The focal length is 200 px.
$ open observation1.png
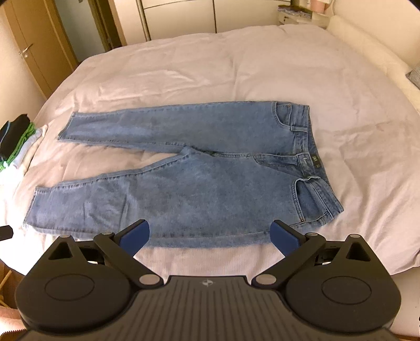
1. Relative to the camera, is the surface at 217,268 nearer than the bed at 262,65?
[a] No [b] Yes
b
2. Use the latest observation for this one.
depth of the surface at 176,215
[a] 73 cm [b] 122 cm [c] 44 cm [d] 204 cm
c
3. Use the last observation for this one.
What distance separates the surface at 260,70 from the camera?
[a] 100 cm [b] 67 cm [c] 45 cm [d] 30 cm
b
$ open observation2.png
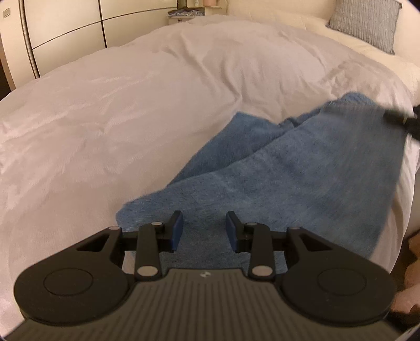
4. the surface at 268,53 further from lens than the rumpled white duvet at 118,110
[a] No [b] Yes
b
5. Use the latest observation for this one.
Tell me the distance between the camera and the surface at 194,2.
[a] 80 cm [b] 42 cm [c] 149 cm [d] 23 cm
c
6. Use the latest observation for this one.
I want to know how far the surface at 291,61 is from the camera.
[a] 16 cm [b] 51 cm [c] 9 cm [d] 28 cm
b
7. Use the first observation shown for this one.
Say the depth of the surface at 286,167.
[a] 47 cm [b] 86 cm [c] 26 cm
a
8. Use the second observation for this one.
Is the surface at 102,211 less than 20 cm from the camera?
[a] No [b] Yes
a
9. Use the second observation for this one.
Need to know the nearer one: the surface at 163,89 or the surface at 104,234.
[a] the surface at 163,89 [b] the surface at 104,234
b
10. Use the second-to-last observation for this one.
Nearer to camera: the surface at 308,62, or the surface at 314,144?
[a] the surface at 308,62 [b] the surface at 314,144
b
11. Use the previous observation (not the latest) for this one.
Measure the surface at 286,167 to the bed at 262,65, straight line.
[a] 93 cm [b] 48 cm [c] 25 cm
b
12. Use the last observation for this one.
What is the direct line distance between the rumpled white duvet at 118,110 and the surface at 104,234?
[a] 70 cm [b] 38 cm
b
